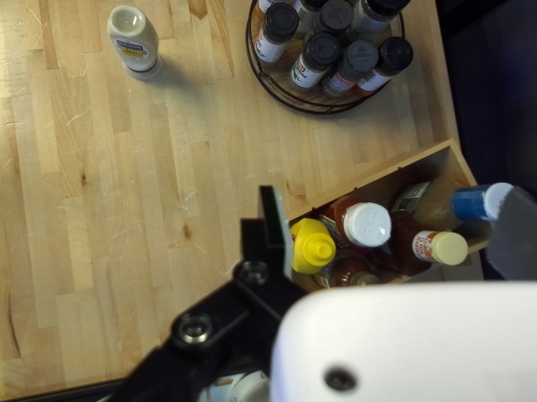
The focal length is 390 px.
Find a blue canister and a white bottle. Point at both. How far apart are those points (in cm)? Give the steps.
Blue canister: at (477, 200), depth ~ 40.1 cm
White bottle: at (132, 31), depth ~ 47.9 cm
Offset in the image plane ~ 42.7 cm
Depth offset = 47.9 - 40.1 = 7.8 cm
Total distance = sqrt(offset in the image plane**2 + depth offset**2) = sqrt(42.7**2 + 7.8**2) = 43.4 cm
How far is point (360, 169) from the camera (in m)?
0.625
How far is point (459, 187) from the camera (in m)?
0.476
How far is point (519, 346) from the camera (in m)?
0.072
